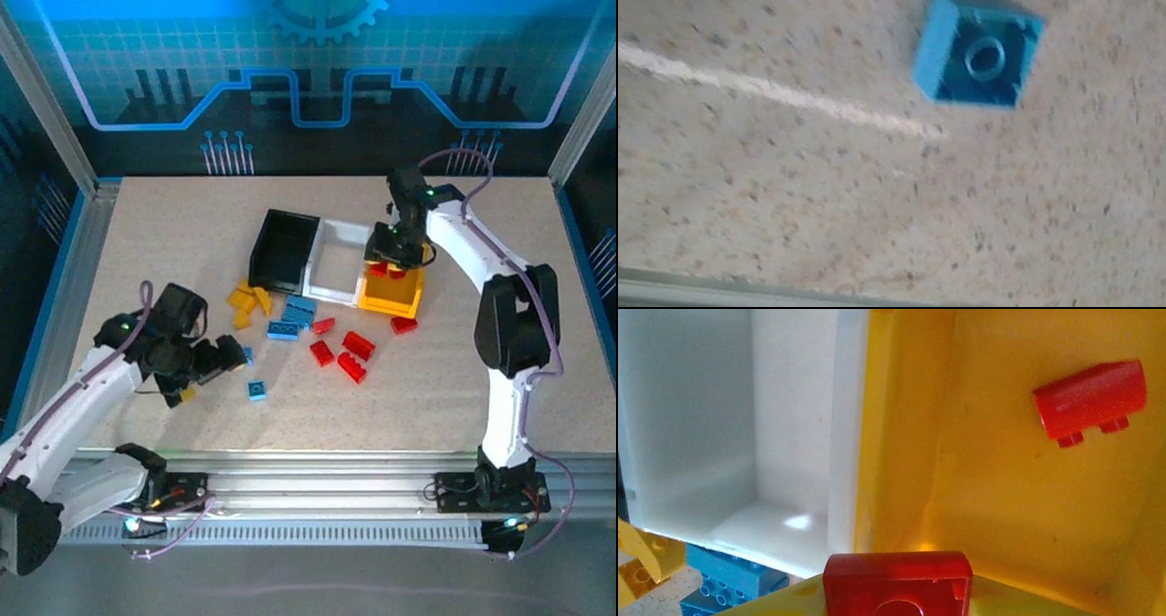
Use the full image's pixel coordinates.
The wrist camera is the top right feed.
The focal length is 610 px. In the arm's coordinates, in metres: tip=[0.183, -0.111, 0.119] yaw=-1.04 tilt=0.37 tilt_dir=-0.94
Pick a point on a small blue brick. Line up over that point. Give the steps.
Small blue brick: at (980, 50)
Going straight down, the gripper lands at: (775, 41)
Offset right in the picture ≈ 0.059 m
Offset up in the picture ≈ -0.004 m
Picture right, in the arm's axes = (cos(yaw), sin(yaw)) = (cos(-1.04), sin(-1.04)) = (0.506, -0.862)
Picture up, in the arm's axes = (-sin(yaw), cos(yaw)) = (0.862, 0.506)
Move = offset right × picture right + offset up × picture up = 0.059 × (0.506, -0.862) + (-0.004) × (0.862, 0.506) = (0.026, -0.053) m
Target = tip + move = (0.183, -0.111) + (0.026, -0.053) = (0.209, -0.164) m
Length of the move = √(0.026² + (-0.053)²) = 0.059 m
Lined up before moving (within 0.02 m)? 0.059 ≥ 0.02, so no
